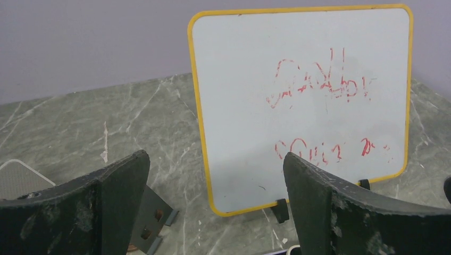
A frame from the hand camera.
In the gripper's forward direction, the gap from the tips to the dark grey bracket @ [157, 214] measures 31 mm.
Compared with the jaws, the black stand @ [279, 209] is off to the right.
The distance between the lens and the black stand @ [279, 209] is 339 mm.
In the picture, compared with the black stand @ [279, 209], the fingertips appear higher.
